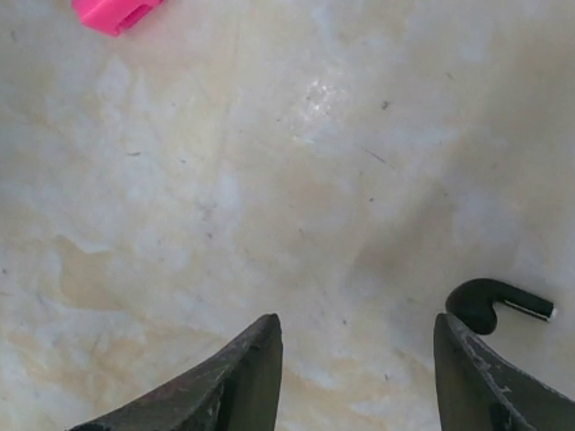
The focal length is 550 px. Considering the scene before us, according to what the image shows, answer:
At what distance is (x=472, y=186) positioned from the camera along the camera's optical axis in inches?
6.38

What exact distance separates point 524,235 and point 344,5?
91 millimetres

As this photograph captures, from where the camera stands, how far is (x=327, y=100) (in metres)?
0.18

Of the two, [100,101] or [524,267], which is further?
[100,101]

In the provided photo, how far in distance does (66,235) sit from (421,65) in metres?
0.16

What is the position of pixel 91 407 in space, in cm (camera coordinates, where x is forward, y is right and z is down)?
(24.6, -8.3, 8.3)

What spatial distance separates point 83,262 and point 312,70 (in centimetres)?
12.6

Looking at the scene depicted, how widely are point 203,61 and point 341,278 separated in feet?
0.30

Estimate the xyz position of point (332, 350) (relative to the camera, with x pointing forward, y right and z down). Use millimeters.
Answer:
(189, 16, 47)

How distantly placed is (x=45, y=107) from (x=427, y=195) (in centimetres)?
16.2

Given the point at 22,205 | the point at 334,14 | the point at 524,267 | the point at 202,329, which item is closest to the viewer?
the point at 524,267

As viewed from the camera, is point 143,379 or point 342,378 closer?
point 342,378

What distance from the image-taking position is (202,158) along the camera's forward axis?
0.681ft

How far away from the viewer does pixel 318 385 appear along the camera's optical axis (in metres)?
0.19

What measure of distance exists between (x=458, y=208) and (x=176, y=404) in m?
0.11

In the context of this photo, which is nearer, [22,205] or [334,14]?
[334,14]

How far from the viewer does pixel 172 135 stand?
21.3cm

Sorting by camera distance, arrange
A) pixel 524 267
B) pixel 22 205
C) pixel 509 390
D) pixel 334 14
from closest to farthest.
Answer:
pixel 509 390 < pixel 524 267 < pixel 334 14 < pixel 22 205

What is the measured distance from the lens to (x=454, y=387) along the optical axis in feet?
0.36

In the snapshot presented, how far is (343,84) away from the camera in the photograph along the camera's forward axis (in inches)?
7.05

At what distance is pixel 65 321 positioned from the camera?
248mm

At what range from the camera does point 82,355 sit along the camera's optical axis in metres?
0.24

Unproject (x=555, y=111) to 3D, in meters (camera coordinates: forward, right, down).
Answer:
(0.149, 0.076, -0.030)
